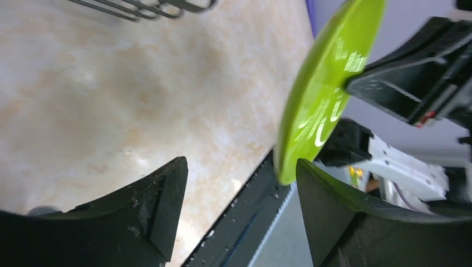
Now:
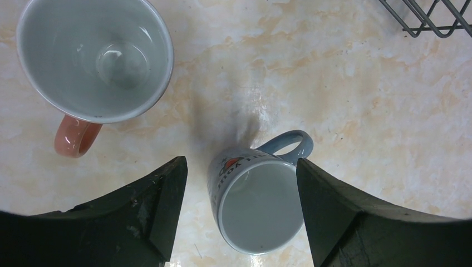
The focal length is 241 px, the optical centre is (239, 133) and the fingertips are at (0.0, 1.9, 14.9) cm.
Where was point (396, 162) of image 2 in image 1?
[198, 133]
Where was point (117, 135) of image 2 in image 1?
out of view
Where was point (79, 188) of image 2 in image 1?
out of view
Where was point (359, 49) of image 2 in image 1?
[87, 56]
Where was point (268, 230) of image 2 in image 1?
out of view
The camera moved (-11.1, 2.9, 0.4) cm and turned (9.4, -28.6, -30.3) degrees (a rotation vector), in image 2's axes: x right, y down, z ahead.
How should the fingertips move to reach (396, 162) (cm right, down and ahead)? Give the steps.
Same point in image 1: (198, 133)
Lens distortion: small
Corrected for the turn = (198, 133) rotated by (-9.4, 28.6, 30.3) degrees = (311, 184)
Shift in x = 311 - 396 = -85 px
Pixels from centre = 311 - 239 = 72 px
Depth = (focal length * move right - pixels from centre * move ahead) / shift = (241 * (-11.1) - 72 * 0.4) / (-85) = (-2675.1 - 28.8) / (-85) = -2703.9 / (-85) = 31.8 cm
Right of the camera = (x - centre x) * depth / focal length = (396 - 239) * 31.8 / 241 = 20.7 cm
Down from the camera = (y - centre y) * depth / focal length = (162 - 133) * 31.8 / 241 = 3.8 cm
Offset = (right, down, depth) - fingertips = (20.7, 3.8, 31.8) - (0.0, 1.9, 14.9) = (20.7, 1.9, 16.9) cm
Between the fingers? no
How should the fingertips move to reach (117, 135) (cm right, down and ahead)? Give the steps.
Same point in image 1: out of view, so can't triangulate
Estimated depth: about 20.5 cm
Right of the camera = (x - centre x) * depth / focal length = (117 - 239) * 20.5 / 241 = -10.4 cm
Down from the camera = (y - centre y) * depth / focal length = (135 - 133) * 20.5 / 241 = 0.2 cm
Offset = (right, down, depth) - fingertips = (-10.4, 0.2, 20.5) - (0.0, 1.9, 14.9) = (-10.4, -1.7, 5.6) cm
Between the fingers? no
